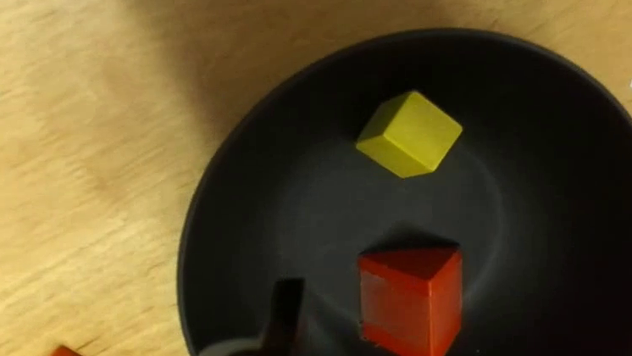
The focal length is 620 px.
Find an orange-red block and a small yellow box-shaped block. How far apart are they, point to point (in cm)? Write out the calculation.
Orange-red block: at (411, 278), depth ≈ 24.8 cm
Small yellow box-shaped block: at (411, 134), depth ≈ 22.9 cm
Difference across the image ≈ 5.4 cm
Depth difference = 24.8 - 22.9 = 1.9 cm
Distance = sqrt(difference across the image^2 + depth difference^2) = sqrt(5.4^2 + 1.9^2) = 5.7 cm
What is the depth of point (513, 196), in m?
0.268
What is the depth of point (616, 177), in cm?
23.0
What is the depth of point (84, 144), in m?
0.243
